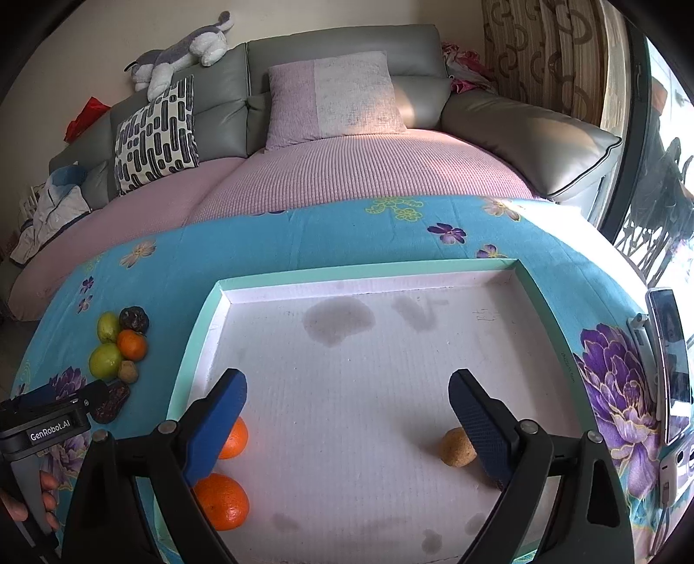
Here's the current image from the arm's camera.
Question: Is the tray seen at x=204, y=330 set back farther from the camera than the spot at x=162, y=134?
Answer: Nope

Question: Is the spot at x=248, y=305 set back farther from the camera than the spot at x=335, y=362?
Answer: Yep

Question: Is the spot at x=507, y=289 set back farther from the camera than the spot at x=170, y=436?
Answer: Yep

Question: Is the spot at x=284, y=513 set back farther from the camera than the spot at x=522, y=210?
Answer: Nope

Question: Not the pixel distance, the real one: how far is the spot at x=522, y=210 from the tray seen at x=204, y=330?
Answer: 45.0 cm

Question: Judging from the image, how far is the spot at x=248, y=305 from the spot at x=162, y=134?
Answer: 86.0 cm

